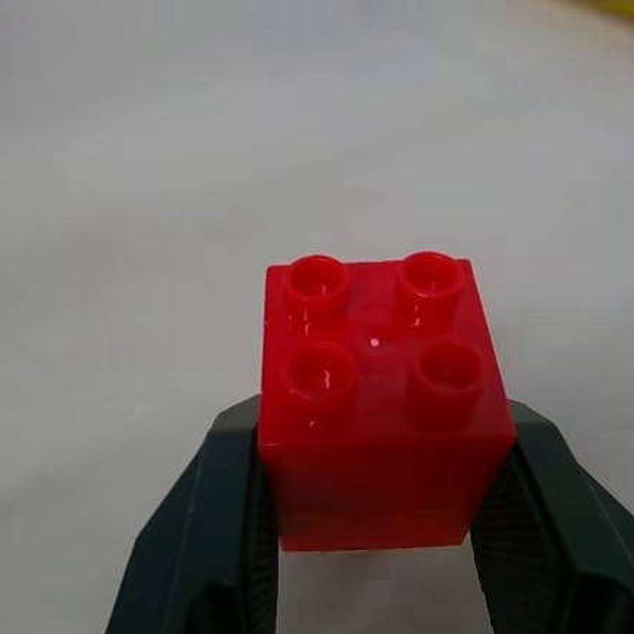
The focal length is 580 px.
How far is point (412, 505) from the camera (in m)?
0.080
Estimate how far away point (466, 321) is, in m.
0.077
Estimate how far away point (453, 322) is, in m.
0.078
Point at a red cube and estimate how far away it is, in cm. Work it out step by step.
Location: (386, 427)
Edge pixels: (262, 404), (505, 398)
Size in the image = √((505 - 262)² + (404 - 398)²) = 243 px
True size ≈ 3.0 cm
Depth = focal length · true size / size in the image = 580 · 3.0 / 243 = 7.2 cm
